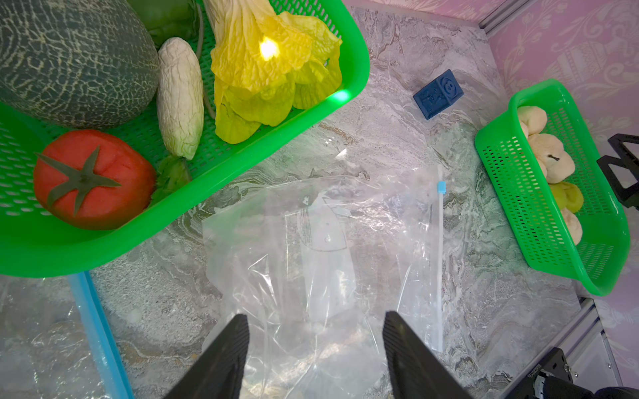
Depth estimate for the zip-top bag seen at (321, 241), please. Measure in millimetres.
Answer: It's roughly 314 millimetres from the lens.
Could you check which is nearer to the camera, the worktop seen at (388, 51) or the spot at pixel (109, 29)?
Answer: The spot at pixel (109, 29) is closer to the camera.
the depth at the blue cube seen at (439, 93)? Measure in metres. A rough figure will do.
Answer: I'd say 0.41 metres.
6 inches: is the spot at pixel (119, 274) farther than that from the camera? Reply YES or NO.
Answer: YES
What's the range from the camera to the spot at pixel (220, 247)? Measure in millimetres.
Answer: I'd say 264 millimetres.
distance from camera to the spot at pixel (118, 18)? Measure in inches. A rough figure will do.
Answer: About 7 inches from the camera.
